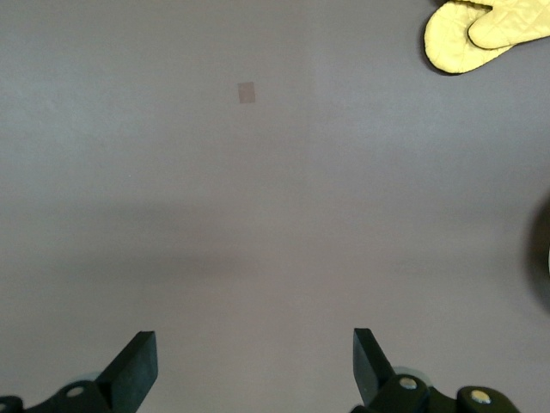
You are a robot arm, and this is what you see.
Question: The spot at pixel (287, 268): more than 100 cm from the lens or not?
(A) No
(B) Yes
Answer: A

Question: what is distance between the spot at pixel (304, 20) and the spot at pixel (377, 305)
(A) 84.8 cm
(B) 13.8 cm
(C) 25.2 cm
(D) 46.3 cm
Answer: D

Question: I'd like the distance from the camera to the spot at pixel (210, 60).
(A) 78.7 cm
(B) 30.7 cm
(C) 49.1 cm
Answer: C

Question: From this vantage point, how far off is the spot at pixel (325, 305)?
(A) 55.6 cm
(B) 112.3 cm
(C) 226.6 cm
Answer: A

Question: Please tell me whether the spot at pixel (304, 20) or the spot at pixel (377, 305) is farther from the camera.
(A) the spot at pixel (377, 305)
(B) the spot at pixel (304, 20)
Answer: A

